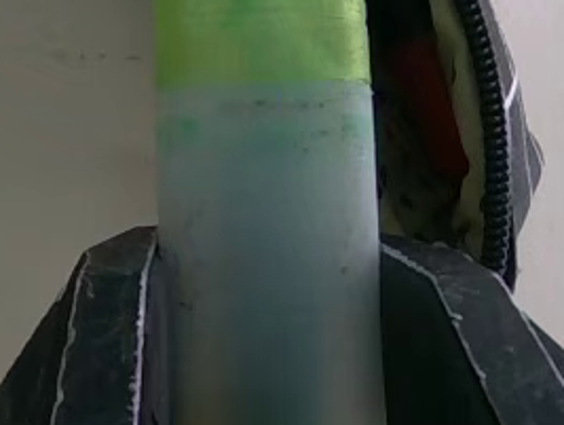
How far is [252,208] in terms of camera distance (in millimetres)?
86

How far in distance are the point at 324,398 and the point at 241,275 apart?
1.5 cm

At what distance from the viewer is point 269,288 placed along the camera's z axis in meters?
0.085

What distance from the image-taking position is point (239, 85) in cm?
8.7

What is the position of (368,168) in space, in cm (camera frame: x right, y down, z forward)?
(0.9, -0.5, 9.0)

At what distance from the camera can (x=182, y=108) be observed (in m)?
0.088

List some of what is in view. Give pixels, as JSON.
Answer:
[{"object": "red marker", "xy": [438, 125]}]

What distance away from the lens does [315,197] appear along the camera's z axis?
3.43 inches

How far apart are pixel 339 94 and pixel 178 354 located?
32 millimetres

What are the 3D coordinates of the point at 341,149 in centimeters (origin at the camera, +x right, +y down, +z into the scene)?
(0.6, -0.7, 8.9)

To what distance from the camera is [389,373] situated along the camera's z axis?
8.8 cm

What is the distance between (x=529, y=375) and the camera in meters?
0.069

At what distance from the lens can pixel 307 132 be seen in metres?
0.088

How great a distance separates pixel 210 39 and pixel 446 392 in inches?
1.67

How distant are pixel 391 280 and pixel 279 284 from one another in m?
0.012
